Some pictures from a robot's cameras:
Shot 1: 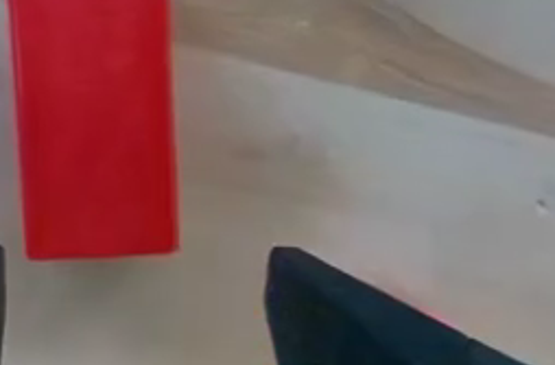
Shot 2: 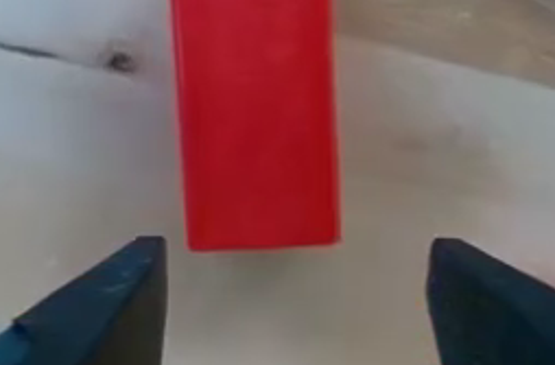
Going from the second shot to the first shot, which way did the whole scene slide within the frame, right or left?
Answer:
Left
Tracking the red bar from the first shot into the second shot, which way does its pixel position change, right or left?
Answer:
Right
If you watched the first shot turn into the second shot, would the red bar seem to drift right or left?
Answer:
Right
